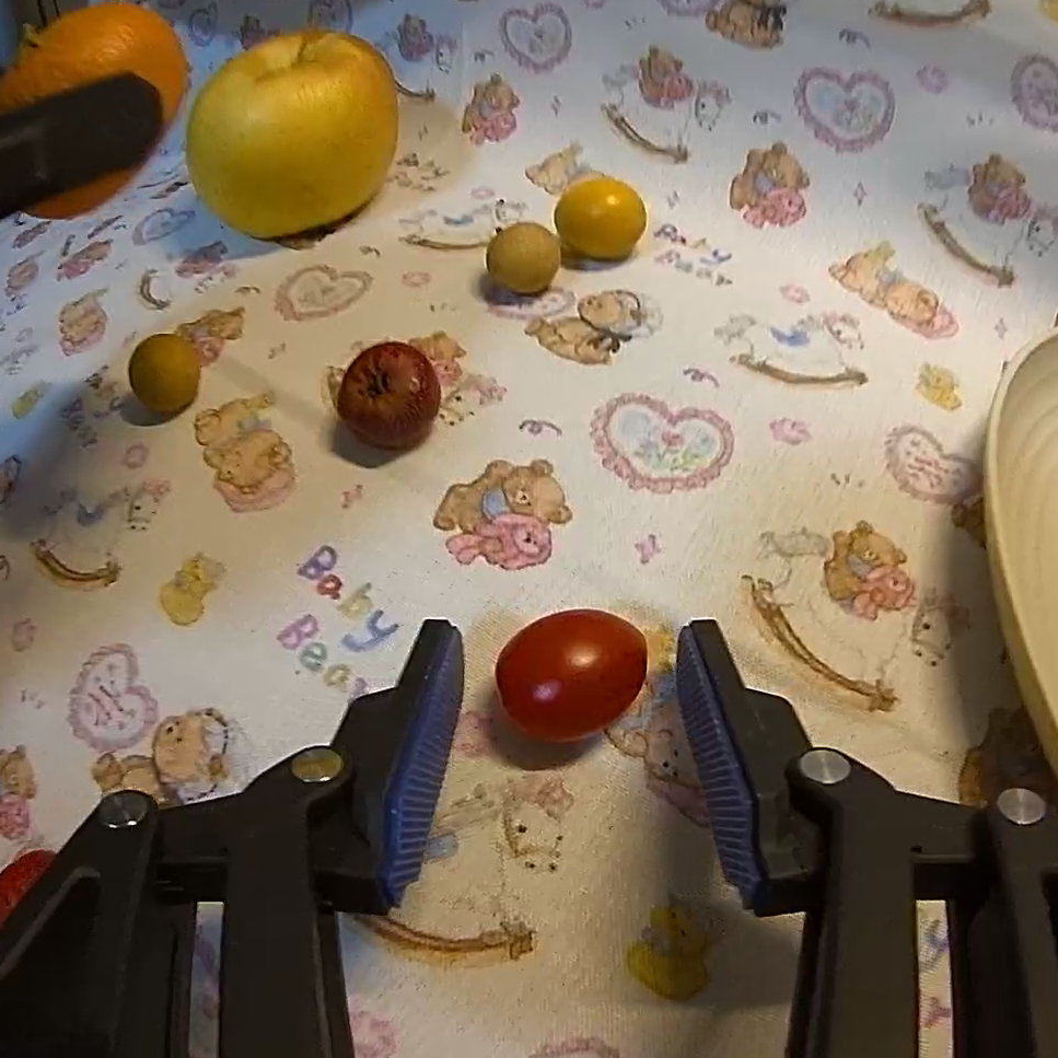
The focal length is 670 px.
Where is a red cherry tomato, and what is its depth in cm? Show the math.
Pixel: (571, 674)
Edges: (497, 692), (646, 659)
Apparent size = sqrt((646 - 497)^2 + (692 - 659)^2) = 153 px
Physical size ≈ 2.7 cm
Distance from the camera = focal length * physical size / apparent size = 670 * 2.7 / 153 = 11.8 cm
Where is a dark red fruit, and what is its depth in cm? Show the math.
Pixel: (387, 395)
Edges: (367, 446), (411, 343)
Apparent size = sqrt((411 - 367)^2 + (446 - 343)^2) = 112 px
Physical size ≈ 2.7 cm
Distance from the camera = focal length * physical size / apparent size = 670 * 2.7 / 112 = 16.2 cm
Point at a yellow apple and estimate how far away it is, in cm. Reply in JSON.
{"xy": [292, 135], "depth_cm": 19.7}
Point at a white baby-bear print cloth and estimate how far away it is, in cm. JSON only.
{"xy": [790, 165], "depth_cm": 22.0}
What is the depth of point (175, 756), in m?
0.115
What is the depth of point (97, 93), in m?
0.080
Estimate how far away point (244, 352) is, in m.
0.197
